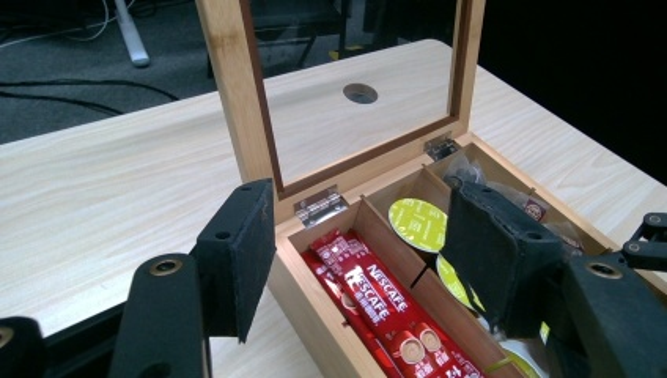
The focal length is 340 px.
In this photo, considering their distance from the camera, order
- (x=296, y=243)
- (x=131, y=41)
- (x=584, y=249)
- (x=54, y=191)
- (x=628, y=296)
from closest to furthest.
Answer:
(x=628, y=296)
(x=296, y=243)
(x=584, y=249)
(x=54, y=191)
(x=131, y=41)

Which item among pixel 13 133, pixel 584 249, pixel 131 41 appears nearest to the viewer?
pixel 584 249

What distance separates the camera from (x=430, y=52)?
0.925 ft

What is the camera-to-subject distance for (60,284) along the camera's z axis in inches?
10.25

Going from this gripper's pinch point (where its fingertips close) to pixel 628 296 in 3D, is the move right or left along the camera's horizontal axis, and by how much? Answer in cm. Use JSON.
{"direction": "right", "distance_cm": 4.0}

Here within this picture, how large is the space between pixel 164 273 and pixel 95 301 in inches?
9.86

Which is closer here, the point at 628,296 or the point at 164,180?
the point at 628,296

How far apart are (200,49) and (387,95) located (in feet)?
5.410

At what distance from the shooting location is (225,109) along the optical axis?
192 millimetres

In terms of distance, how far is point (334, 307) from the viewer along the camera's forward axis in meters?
0.202

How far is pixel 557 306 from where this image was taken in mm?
67

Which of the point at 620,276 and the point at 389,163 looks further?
the point at 389,163

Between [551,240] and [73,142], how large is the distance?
16.87 inches

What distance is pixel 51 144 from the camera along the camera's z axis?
0.348 metres

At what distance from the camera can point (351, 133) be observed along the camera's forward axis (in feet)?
0.848

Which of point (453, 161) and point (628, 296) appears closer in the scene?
point (628, 296)

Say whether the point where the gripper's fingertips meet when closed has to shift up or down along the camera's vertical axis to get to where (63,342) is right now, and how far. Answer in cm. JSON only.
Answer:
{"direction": "down", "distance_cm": 1.8}

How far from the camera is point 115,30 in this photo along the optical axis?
164.6 centimetres

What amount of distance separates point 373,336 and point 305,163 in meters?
0.123

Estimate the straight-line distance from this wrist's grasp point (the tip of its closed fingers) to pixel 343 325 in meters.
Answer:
0.109

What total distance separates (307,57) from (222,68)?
60mm

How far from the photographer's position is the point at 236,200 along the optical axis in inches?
3.52

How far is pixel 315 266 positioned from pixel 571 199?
1.096ft

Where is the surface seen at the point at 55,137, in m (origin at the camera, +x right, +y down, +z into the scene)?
(-0.290, -0.054, 0.354)

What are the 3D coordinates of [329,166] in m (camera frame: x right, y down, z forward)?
(-0.003, -0.017, 0.252)

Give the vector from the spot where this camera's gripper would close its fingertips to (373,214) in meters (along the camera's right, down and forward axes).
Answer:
(0.020, 0.012, 0.142)

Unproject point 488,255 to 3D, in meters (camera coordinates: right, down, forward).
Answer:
(0.037, 0.016, 0.081)
